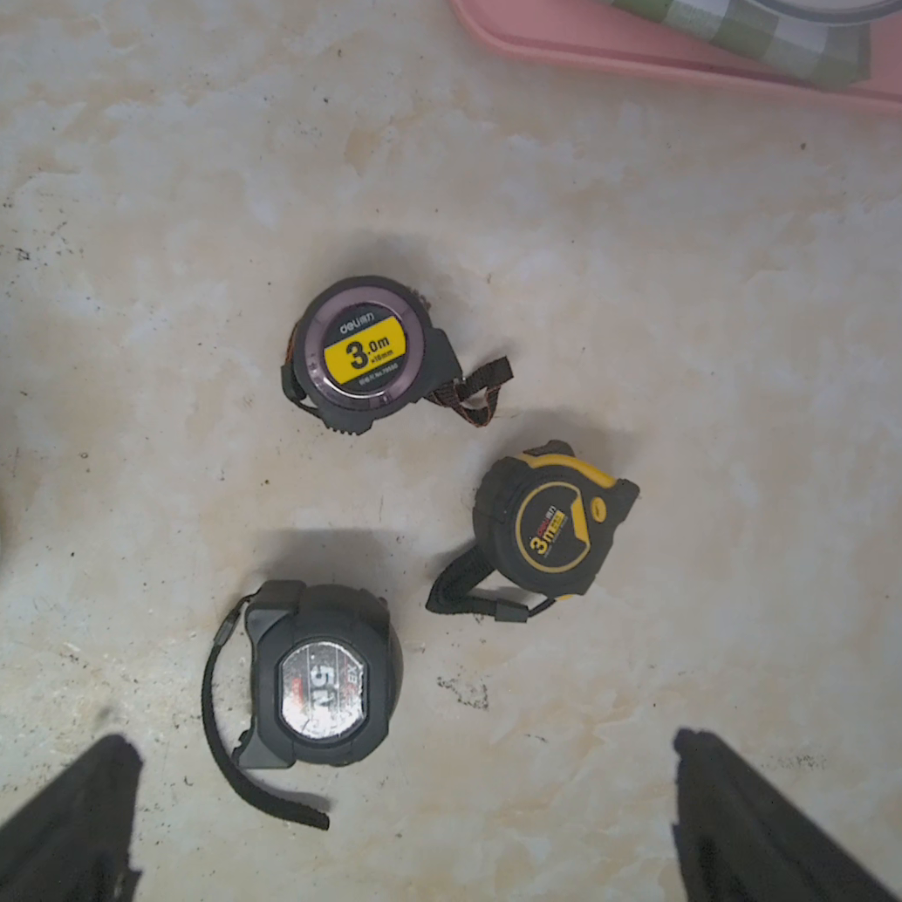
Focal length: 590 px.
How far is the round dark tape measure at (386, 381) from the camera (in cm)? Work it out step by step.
Physical span: about 5.5 cm
Edge pixels: (350, 433), (429, 321)
Span in pixels = sqrt((429 - 350)^2 + (433 - 321)^2) = 137 px
Distance = focal length * physical span / span in pixels = 590 * 5.5 / 137 = 23.7 cm
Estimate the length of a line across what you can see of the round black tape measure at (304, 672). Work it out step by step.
Physical span: about 11.4 cm
Edge pixels: (264, 812), (329, 585)
Span in pixels = sqrt((329 - 264)^2 + (812 - 585)^2) = 236 px
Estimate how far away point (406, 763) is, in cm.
29.2
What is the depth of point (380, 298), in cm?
24.1
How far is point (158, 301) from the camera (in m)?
0.263
